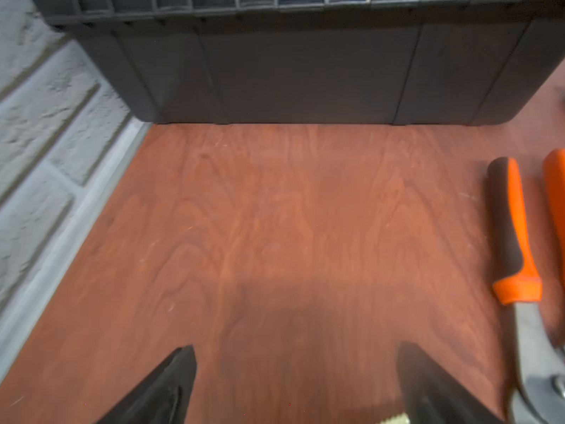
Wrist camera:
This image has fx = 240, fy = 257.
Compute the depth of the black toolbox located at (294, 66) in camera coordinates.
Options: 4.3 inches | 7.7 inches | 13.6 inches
7.7 inches
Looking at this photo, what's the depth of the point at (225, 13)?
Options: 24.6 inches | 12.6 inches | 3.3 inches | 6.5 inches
6.5 inches
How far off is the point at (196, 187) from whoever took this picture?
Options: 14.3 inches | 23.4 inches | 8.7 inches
8.7 inches
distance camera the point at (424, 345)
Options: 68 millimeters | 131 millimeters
131 millimeters
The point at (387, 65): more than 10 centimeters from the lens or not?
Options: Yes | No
Yes
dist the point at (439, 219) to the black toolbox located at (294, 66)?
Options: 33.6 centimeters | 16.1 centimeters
16.1 centimeters
